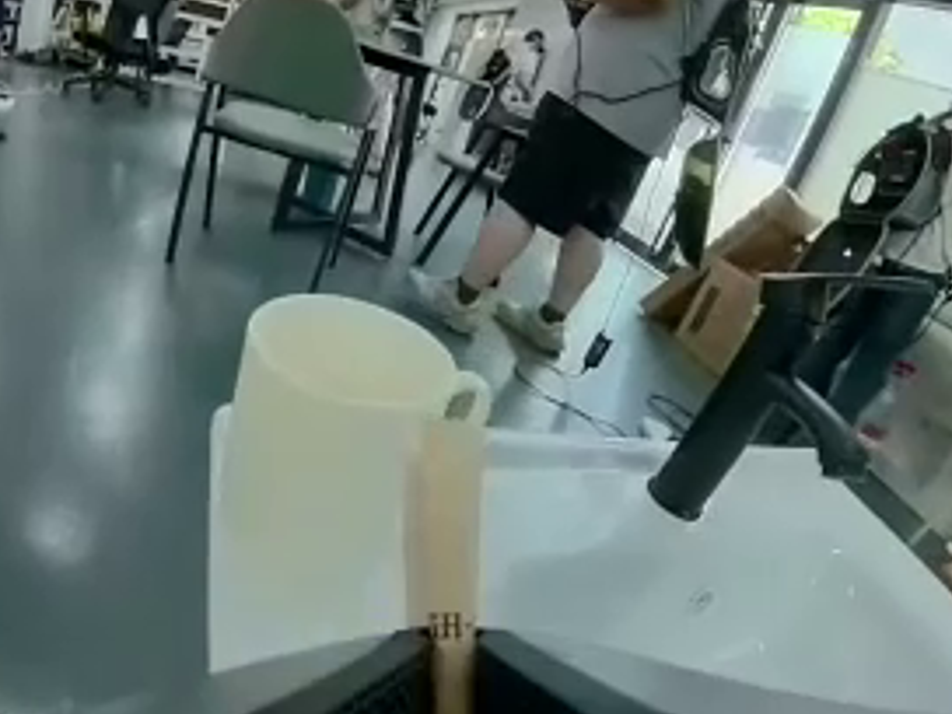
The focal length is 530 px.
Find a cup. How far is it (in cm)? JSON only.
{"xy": [330, 446], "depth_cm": 18.0}
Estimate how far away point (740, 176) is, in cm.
348.6
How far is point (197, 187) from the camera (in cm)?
205.5
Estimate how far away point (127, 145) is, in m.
2.339
